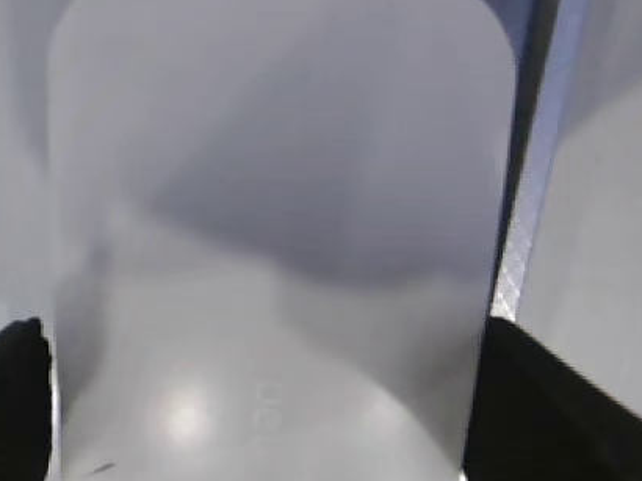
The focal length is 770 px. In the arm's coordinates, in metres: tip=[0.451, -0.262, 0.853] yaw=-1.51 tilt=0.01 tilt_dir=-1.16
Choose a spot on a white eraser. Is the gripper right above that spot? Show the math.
White eraser: pixel (273, 216)
Spot straight below the gripper: (253, 366)
Offset right in the picture ≈ 0.003 m
Offset up in the picture ≈ 0.029 m
Picture right, in the arm's axes = (cos(yaw), sin(yaw)) = (cos(-1.51), sin(-1.51)) = (0.061, -0.998)
Picture up, in the arm's axes = (-sin(yaw), cos(yaw)) = (0.998, 0.061)
Move = offset right × picture right + offset up × picture up = 0.003 × (0.061, -0.998) + 0.029 × (0.998, 0.061) = (0.029, -0.001) m
Goal = tip + move = (0.451, -0.262) + (0.029, -0.001) = (0.480, -0.263) m
Distance to move = √(0.029² + (-0.001)²) = 0.029 m
Lined up (within 0.02 m)? 0.029 ≥ 0.02, so no
